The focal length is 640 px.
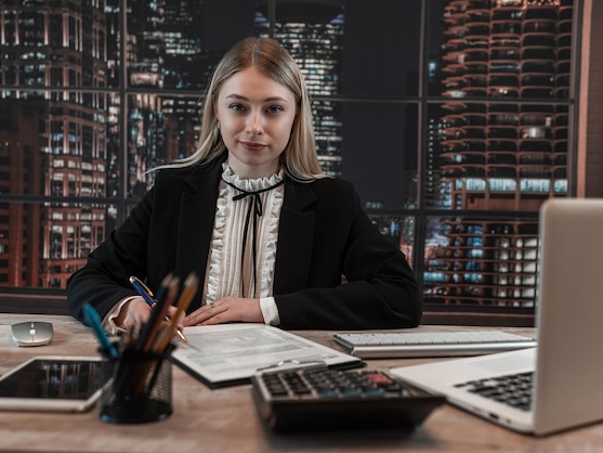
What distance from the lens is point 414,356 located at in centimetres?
99

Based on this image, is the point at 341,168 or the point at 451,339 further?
the point at 341,168

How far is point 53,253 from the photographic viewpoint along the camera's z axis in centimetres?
422

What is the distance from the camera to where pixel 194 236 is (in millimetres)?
1609

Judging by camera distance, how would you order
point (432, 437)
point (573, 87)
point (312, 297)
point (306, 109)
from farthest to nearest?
point (573, 87)
point (306, 109)
point (312, 297)
point (432, 437)

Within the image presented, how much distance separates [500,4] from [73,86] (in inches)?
110

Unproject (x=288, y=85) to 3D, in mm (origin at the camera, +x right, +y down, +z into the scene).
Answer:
(-33, -354, 1596)

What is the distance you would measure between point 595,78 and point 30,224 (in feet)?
12.2

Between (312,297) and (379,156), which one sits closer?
(312,297)

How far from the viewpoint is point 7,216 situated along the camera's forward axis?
4.15 m

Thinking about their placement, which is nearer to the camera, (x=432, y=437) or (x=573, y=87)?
(x=432, y=437)

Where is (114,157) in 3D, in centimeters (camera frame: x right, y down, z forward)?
(-120, -44, 409)

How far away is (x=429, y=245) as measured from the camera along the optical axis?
410cm

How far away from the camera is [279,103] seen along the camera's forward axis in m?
1.55

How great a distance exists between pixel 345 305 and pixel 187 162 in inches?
26.9

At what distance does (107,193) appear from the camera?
410cm

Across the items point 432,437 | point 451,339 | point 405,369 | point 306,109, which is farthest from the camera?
point 306,109

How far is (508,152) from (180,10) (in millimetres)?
2298

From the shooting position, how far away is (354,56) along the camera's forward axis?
4087 mm

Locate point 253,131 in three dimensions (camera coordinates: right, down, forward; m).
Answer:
(-0.11, -0.23, 1.52)

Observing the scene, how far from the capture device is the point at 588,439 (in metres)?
0.64

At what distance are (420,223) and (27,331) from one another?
10.8ft

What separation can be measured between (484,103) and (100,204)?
8.33 feet
